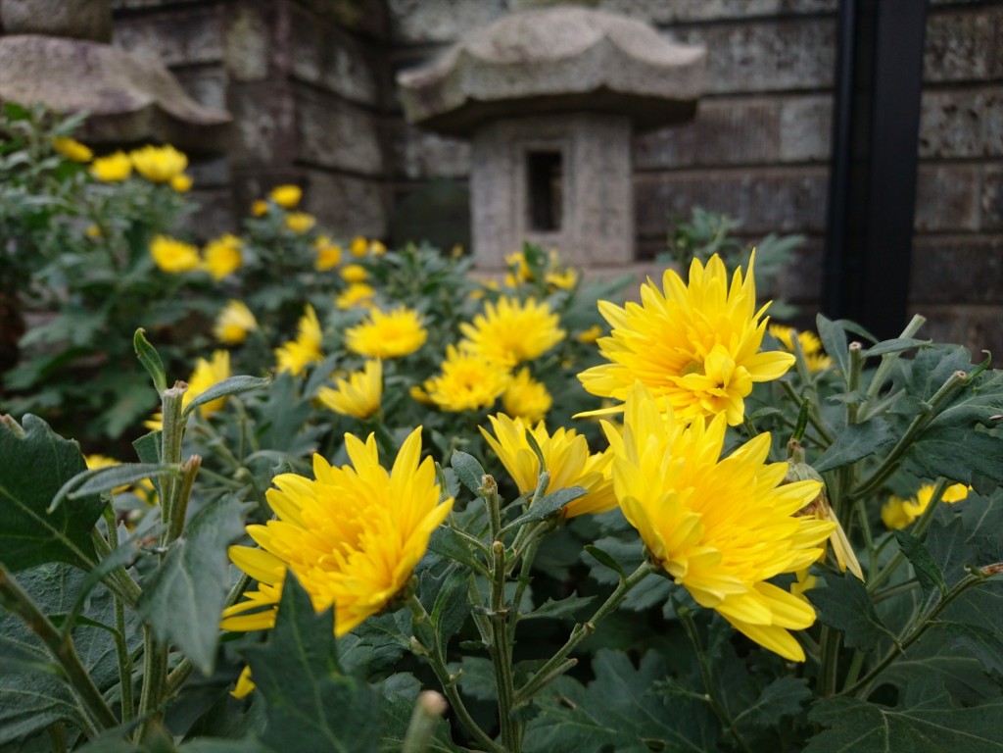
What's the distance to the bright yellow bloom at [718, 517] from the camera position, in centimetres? approx. 24.9 centimetres
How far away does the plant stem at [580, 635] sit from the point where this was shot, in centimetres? approx. 25.4 centimetres
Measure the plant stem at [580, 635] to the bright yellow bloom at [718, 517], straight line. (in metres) approx. 0.052 metres
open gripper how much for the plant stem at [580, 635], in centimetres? approx. 0.4 centimetres
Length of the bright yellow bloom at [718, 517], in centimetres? approx. 7.8 centimetres
